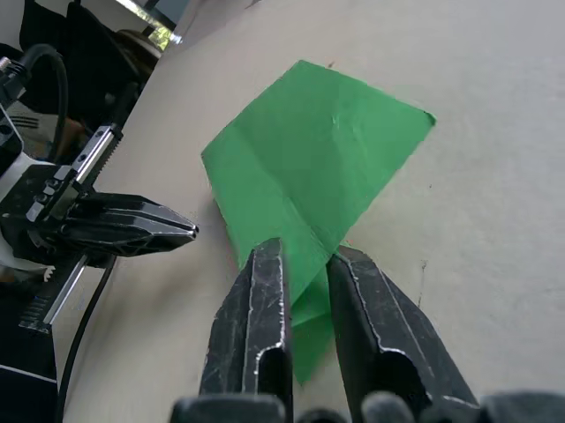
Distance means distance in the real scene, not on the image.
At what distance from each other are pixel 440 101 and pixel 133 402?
0.689 ft

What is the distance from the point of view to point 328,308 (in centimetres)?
10.3

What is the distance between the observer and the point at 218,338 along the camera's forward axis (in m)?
0.062

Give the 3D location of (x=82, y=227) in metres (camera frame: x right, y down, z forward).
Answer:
(-0.100, 0.009, 0.173)

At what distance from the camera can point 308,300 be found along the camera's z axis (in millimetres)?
104

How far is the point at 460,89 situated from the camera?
4.67 inches

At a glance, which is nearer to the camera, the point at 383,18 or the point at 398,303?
the point at 398,303

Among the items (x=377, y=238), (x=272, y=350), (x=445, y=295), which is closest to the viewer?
(x=272, y=350)

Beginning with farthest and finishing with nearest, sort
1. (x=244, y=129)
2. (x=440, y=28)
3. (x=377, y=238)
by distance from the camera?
(x=244, y=129)
(x=440, y=28)
(x=377, y=238)

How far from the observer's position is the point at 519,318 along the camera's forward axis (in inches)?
3.14

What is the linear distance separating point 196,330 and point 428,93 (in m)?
0.150

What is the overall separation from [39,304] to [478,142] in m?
0.211

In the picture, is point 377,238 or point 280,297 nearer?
point 280,297

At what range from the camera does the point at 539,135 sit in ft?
0.309

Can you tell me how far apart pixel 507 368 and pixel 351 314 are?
4.0 cm

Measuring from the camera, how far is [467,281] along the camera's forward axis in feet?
0.300

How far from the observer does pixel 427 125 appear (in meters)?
0.115

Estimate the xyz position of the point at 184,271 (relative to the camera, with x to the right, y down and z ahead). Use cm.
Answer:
(-6.0, 3.8, 21.0)

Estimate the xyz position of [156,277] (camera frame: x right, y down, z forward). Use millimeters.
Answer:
(-86, 46, 235)

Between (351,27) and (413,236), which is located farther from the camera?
(351,27)

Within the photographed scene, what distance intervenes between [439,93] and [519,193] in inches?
1.95

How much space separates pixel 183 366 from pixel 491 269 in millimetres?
144

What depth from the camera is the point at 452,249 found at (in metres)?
0.098
